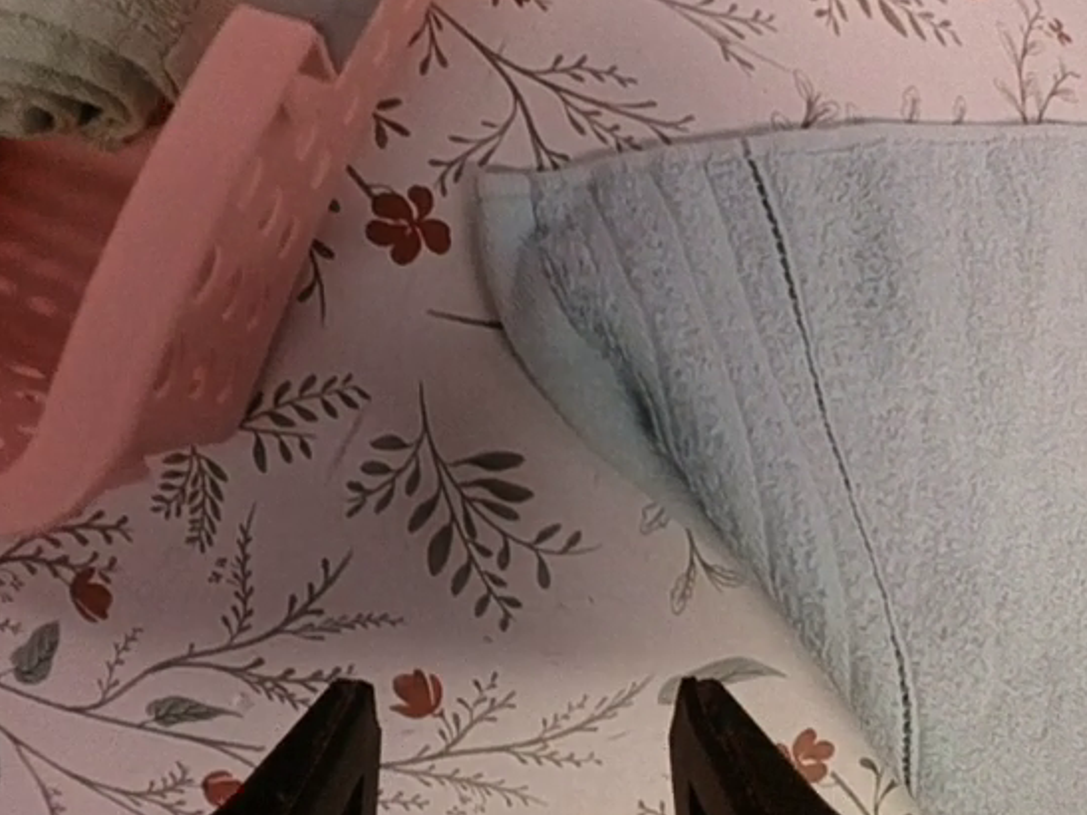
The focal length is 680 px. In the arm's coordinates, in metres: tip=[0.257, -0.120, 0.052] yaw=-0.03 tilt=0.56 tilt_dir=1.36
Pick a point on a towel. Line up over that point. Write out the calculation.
Towel: at (869, 344)
Spot straight below the gripper: (502, 630)
Error right in the picture ≈ 0.091 m
Error up in the picture ≈ 0.064 m
Picture right, in the arm's axes = (cos(yaw), sin(yaw)) = (cos(-0.03), sin(-0.03)) = (1.000, -0.030)
Picture up, in the arm's axes = (-sin(yaw), cos(yaw)) = (0.030, 1.000)
Move = error right · picture right + error up · picture up = 0.091 · (1.000, -0.030) + 0.064 · (0.030, 1.000) = (0.093, 0.061) m
New position = tip + move = (0.257, -0.120) + (0.093, 0.061) = (0.350, -0.059) m
Distance to move = √(0.093² + 0.061²) = 0.111 m
Already lined up (within 0.02 m)? 0.111 ≥ 0.02, so no
